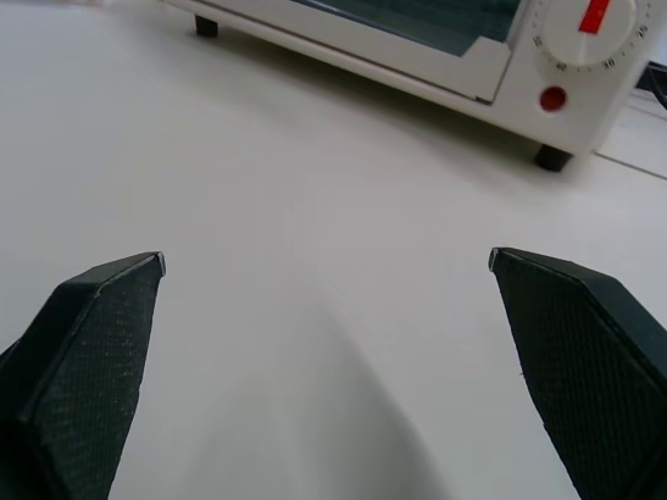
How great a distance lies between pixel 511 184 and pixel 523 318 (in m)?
0.197

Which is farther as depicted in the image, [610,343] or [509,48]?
[509,48]

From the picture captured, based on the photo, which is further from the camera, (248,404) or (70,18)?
(70,18)

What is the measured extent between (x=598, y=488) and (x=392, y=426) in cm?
6.2

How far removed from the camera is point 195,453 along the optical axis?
111 mm

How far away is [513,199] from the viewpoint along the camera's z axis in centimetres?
25.8

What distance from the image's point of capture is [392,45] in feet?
0.939

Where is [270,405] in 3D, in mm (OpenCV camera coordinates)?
(-17, 41, 127)

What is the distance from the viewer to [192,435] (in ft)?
0.376

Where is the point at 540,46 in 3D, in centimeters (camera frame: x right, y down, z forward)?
(10.6, -10.5, 25.0)

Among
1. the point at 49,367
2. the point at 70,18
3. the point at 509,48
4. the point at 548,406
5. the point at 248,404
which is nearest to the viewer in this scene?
the point at 49,367

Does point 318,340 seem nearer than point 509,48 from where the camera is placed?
Yes

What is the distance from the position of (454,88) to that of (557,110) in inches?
2.25

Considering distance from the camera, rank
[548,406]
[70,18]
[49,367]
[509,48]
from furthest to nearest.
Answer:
1. [70,18]
2. [509,48]
3. [548,406]
4. [49,367]

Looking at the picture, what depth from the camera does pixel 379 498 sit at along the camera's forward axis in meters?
0.111

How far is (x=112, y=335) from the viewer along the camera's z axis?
0.075 meters

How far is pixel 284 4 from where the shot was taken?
31.0cm

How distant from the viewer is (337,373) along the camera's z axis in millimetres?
139

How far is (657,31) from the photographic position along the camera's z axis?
23.5 cm

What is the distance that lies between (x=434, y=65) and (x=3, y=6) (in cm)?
34.9

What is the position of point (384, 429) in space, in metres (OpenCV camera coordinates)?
(0.013, 0.047, 0.126)

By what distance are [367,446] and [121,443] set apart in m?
0.064
